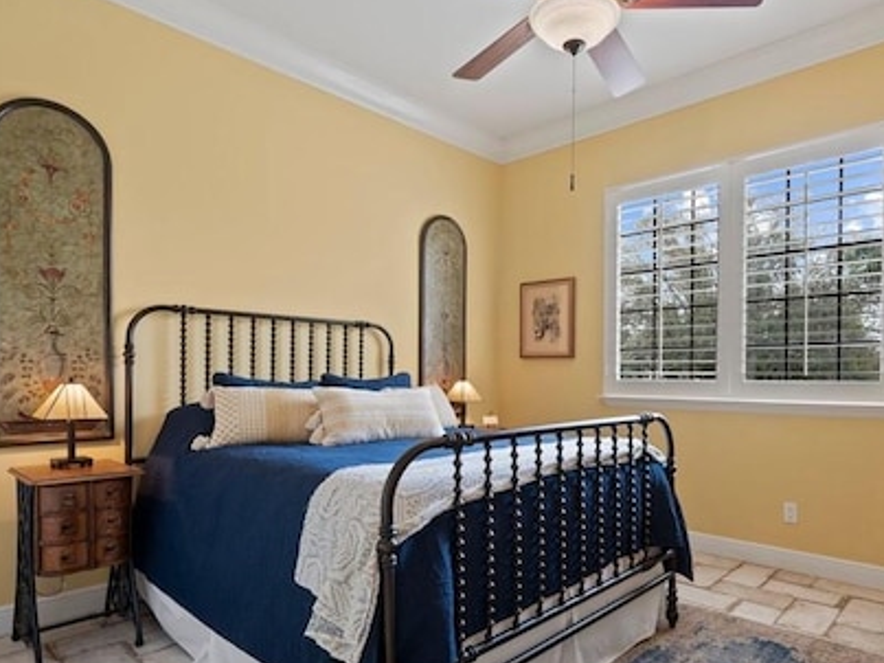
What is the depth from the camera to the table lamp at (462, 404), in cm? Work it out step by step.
Edge pixels: (451, 384), (469, 424)
Actual size across the line of sight ~ 30.9 cm
Size in pixels = sqrt((469 - 451)**2 + (424 - 384)**2) = 44 px
Focal length ~ 600 px
Distance from the camera = focal length * actual size / size in pixels = 600 * 30.9 / 44 = 421.4 cm
